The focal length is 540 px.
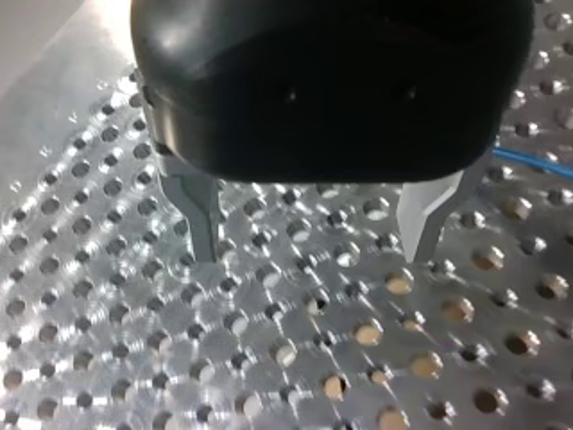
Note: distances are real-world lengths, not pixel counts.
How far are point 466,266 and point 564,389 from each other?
4.5cm

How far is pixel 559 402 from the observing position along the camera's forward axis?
0.16 metres

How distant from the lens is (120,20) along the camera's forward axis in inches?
10.68

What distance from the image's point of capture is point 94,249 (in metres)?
0.21

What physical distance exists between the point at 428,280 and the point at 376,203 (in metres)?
0.03

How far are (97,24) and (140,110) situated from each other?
65mm

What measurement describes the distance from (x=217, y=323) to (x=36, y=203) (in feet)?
0.34

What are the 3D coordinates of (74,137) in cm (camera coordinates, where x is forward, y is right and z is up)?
(24.4, -9.5, 3.5)

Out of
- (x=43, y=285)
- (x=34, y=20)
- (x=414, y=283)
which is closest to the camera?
(x=414, y=283)

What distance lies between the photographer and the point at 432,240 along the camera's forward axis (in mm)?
163

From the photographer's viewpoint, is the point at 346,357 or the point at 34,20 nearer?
the point at 346,357

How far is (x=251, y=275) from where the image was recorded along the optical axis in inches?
7.68

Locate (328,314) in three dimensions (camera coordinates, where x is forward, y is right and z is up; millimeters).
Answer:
(182, 14, -33)

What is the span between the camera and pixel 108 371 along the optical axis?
190 mm

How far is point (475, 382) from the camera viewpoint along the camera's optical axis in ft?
0.54

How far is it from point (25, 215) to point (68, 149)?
0.114ft

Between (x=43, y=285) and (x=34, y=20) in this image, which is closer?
(x=43, y=285)

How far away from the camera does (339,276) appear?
0.19m

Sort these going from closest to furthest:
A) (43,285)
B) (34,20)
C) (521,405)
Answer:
1. (521,405)
2. (43,285)
3. (34,20)

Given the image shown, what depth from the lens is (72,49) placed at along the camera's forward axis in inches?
10.64

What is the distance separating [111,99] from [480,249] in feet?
0.56

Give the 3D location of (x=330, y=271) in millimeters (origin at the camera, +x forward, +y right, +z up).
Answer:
(189, 15, -20)

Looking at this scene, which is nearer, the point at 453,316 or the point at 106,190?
the point at 453,316
